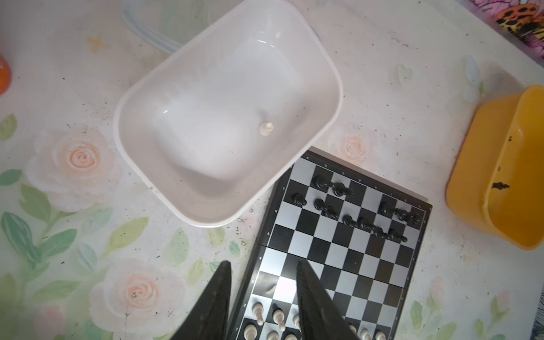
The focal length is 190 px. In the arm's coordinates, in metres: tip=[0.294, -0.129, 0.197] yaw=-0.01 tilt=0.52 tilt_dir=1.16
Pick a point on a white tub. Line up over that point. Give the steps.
White tub: pixel (294, 53)
Spot straight below the gripper: (239, 214)
Error right in the image: about 0.078 m
Error up in the image: about 0.193 m
Image right, in the arm's axes = (cos(yaw), sin(yaw)) = (cos(-0.01), sin(-0.01)) = (1.000, -0.010)
Image up, in the arm's axes = (-sin(yaw), cos(yaw)) = (0.010, 1.000)
Move = error right * image right + error up * image up = 0.078 * (1.000, -0.010) + 0.193 * (0.010, 1.000) = (0.080, 0.192) m
New position = tip + move = (0.294, -0.129) + (0.080, 0.192) = (0.374, 0.063) m
Length of the move = sqrt(0.080^2 + 0.192^2) = 0.208 m
Lined up to begin with (within 0.02 m)? 0.208 >= 0.02, so no
